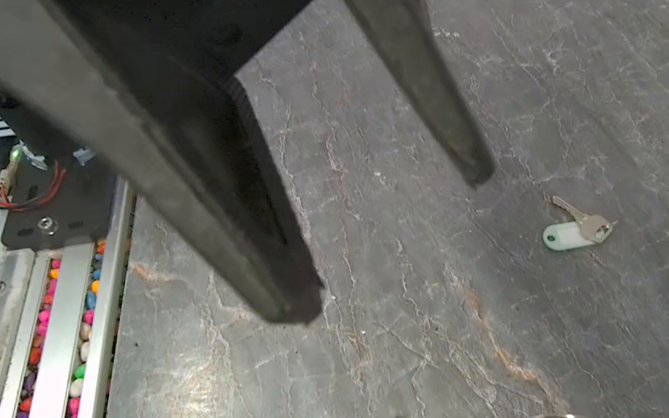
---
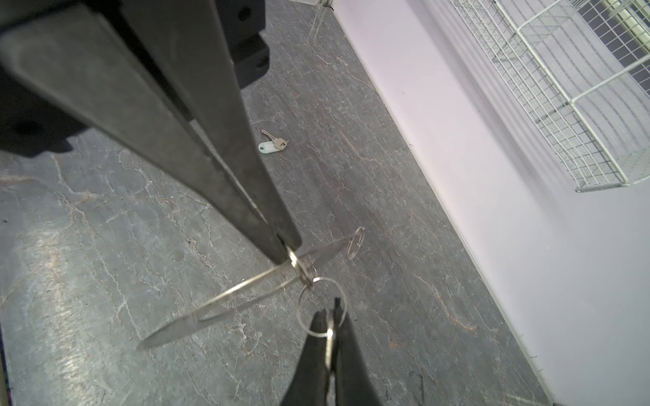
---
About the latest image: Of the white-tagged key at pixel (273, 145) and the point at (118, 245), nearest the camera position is the point at (118, 245).
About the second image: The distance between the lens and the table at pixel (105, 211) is 11.4 in.
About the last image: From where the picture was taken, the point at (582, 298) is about 17.3 in away.
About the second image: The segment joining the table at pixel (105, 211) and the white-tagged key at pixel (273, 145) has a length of 9.9 in.
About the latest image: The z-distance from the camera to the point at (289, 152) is 17.4 in.
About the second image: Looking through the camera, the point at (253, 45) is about 4.2 in away.
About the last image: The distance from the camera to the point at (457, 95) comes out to 20.6 in.
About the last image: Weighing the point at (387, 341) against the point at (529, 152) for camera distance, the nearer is the point at (387, 341).
